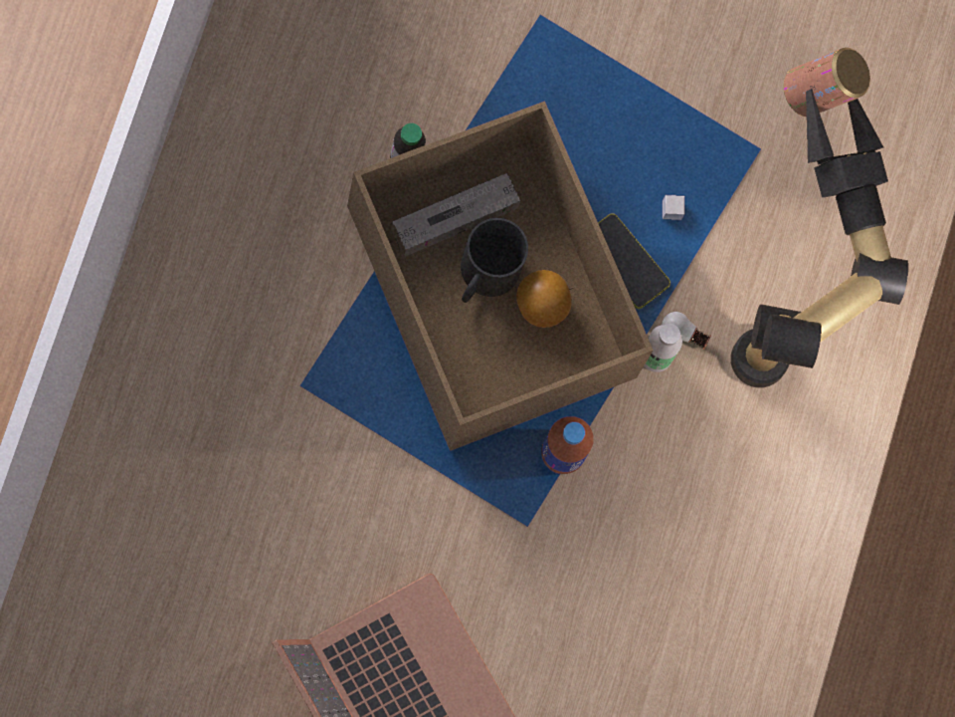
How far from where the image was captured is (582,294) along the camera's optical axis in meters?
4.872

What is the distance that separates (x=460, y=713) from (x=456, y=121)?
0.892 meters

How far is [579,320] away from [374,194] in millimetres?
356

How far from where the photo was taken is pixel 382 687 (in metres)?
4.695

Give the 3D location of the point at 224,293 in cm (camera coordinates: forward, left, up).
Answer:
(482.7, 37.3, 9.6)

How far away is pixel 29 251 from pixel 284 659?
137.6 centimetres

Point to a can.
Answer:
[828, 81]

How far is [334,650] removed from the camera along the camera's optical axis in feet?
15.424

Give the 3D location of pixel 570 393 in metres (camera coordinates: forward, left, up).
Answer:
(4.752, -0.135, -0.051)

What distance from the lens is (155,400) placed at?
188.13 inches

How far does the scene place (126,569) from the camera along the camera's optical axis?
15.469 feet

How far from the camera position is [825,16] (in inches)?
197.65

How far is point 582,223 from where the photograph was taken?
4.784 m

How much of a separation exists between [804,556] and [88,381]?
107.8cm

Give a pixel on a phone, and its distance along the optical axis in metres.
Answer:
(633, 263), 4.885 metres

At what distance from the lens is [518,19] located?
4.973m
